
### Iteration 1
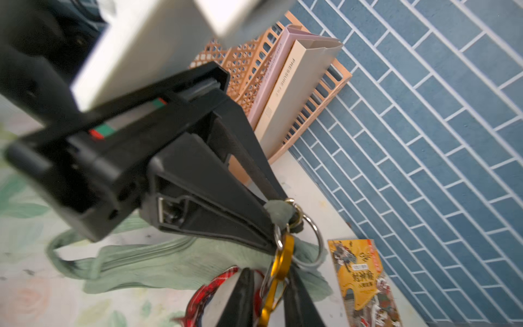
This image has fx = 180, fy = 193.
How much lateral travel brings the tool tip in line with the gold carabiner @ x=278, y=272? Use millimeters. Right: 6 mm.

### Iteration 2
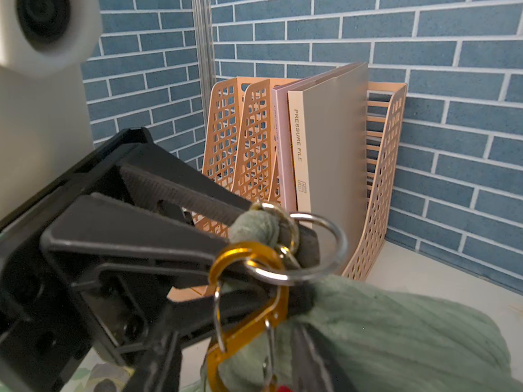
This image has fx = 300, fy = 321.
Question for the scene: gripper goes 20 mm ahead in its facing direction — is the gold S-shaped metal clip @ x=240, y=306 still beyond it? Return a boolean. False

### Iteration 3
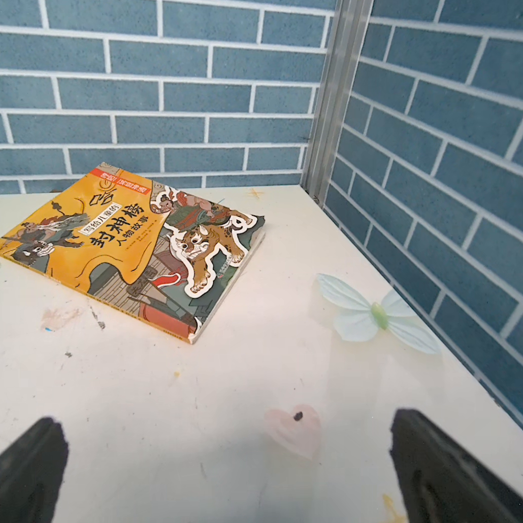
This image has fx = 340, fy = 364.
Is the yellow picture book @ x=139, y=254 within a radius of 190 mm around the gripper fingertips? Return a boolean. False
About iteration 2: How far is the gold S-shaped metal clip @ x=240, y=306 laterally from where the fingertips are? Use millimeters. Right: 3 mm.
